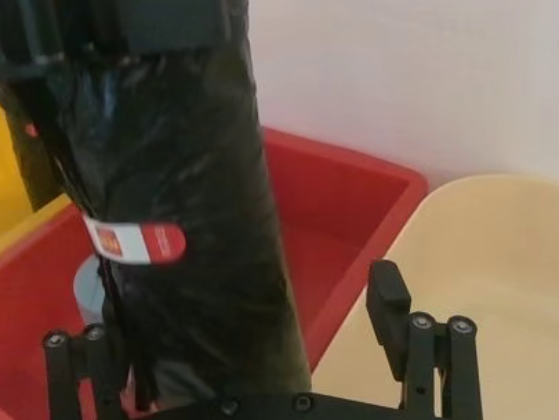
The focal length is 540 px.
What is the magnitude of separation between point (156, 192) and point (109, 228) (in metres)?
0.016

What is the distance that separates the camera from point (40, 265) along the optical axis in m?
0.302

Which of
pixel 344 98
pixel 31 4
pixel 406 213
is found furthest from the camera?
pixel 344 98

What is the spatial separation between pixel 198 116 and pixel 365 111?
9.71 inches

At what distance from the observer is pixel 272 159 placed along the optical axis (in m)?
0.375

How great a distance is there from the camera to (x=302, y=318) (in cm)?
33.5

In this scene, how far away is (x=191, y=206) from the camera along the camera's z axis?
0.379 ft

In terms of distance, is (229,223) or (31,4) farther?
(229,223)

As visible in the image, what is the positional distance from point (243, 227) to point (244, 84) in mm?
32

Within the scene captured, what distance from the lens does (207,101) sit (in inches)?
4.36

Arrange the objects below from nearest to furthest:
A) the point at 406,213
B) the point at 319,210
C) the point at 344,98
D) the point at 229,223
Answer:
the point at 229,223 < the point at 406,213 < the point at 344,98 < the point at 319,210

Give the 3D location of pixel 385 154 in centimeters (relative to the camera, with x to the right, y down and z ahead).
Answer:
(6.8, -3.6, 35.3)

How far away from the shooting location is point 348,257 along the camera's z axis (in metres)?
0.367

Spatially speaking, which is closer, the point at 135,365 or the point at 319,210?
the point at 135,365

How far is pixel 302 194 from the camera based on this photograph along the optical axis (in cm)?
37.6

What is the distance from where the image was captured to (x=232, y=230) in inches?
4.80

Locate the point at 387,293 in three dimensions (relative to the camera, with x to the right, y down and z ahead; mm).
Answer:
(29, 23, 155)

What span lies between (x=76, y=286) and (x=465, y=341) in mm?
178

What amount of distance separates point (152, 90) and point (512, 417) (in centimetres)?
25.7

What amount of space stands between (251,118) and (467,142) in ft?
0.774

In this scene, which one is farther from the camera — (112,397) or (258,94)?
(258,94)

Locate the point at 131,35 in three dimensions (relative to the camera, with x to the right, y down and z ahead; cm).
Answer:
(-3.0, -3.5, 10.5)

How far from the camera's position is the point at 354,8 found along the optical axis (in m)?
0.307
